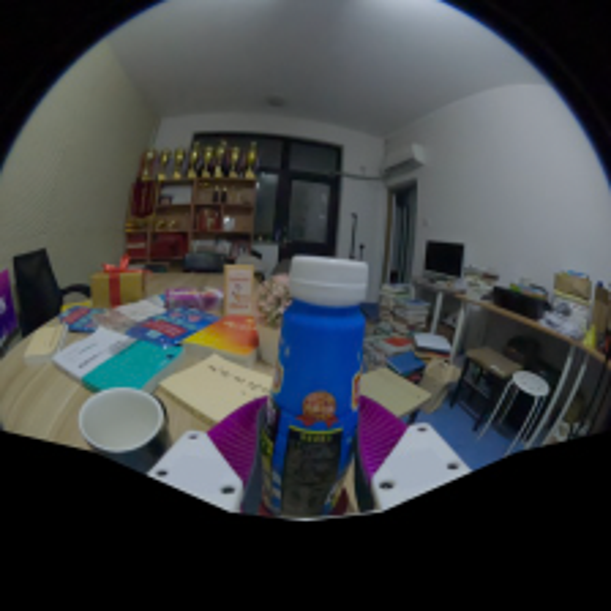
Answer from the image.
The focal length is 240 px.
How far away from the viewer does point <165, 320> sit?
55.8 cm
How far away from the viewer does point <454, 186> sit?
208.5 cm
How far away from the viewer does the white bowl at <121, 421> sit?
12.9 cm
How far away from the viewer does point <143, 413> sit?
14.1 cm
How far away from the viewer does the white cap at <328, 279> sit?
9.4 cm
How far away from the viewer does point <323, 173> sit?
333.8 cm
